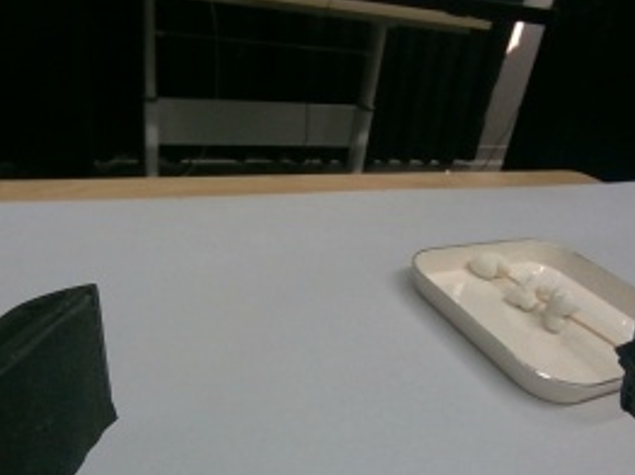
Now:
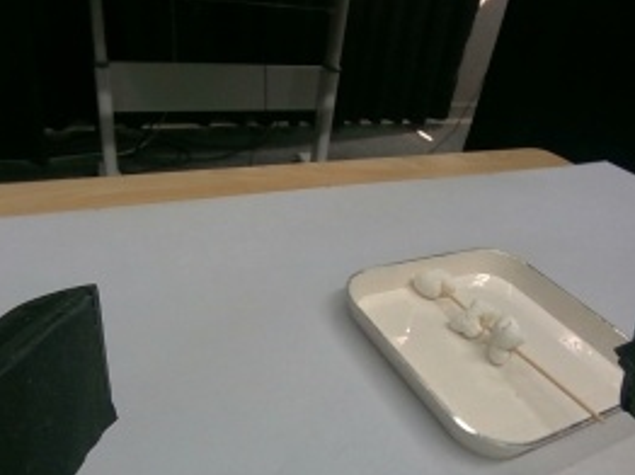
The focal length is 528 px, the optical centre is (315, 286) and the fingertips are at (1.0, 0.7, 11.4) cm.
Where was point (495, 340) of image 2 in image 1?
[552, 308]
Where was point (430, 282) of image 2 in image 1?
[486, 263]
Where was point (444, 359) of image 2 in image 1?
[505, 326]
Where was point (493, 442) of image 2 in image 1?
[564, 384]
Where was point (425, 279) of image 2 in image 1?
[481, 261]
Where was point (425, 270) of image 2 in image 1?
[481, 253]
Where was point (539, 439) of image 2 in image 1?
[605, 381]
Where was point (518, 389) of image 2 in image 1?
[575, 351]
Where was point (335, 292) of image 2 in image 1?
[399, 269]
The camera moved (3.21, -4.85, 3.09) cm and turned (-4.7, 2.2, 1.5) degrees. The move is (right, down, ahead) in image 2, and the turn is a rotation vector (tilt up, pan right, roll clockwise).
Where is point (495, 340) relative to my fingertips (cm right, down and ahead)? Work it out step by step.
Match in image 1: (552, 308)
Lens distortion: small
With the camera's turn undone = (552, 308) rotated by (4.7, -2.2, -1.5) degrees = (528, 259)
Parallax in y = 259 - 340 = -81 px
Pixels from centre = 259 - 286 = -27 px
Depth = (focal length * move down - pixels from centre * move ahead) / parallax = (528 * (-4.85) - (-27) * 3.09) / (-81) = (-2560.8 - (-83.43)) / (-81) = -2477.37 / (-81) = 30.6 cm
Right of the camera = (x - centre x) * depth / focal length = (495 - 315) * 30.6 / 528 = 10.4 cm
Down from the camera = (y - centre y) * depth / focal length = (340 - 286) * 30.6 / 528 = 3.1 cm
Offset = (right, down, depth) - fingertips = (10.4, 3.1, 30.6) - (1.0, 0.7, 11.4) = (9.4, 2.4, 19.2) cm
Between the fingers? no
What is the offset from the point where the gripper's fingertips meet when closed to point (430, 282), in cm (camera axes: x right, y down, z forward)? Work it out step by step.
Match in image 1: (486, 263)
Lens distortion: small
With the camera's turn undone = (486, 263) rotated by (4.7, -2.2, -1.5) degrees = (464, 216)
Parallax in y = 216 - 282 = -66 px
Pixels from centre = 216 - 286 = -70 px
Depth = (focal length * move down - pixels from centre * move ahead) / parallax = (528 * (-4.85) - (-70) * 3.09) / (-66) = (-2560.8 - (-216.3)) / (-66) = -2344.5 / (-66) = 35.5 cm
Right of the camera = (x - centre x) * depth / focal length = (430 - 315) * 35.5 / 528 = 7.7 cm
Down from the camera = (y - centre y) * depth / focal length = (282 - 286) * 35.5 / 528 = -0.3 cm
Offset = (right, down, depth) - fingertips = (7.7, -0.3, 35.5) - (1.0, 0.7, 11.4) = (6.7, -1.0, 24.1) cm
Between the fingers? no
